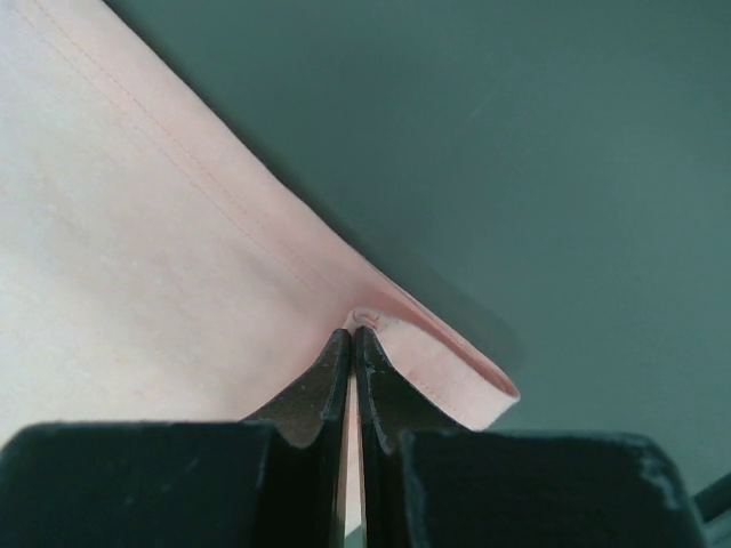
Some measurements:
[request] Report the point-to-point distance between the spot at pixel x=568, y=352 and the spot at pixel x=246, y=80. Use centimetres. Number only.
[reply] 15.5
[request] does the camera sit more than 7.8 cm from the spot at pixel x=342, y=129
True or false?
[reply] true
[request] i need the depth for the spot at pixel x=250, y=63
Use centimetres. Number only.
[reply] 14.9
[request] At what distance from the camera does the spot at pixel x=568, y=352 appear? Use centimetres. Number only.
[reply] 17.3
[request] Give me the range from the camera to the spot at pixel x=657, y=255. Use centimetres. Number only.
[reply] 15.7
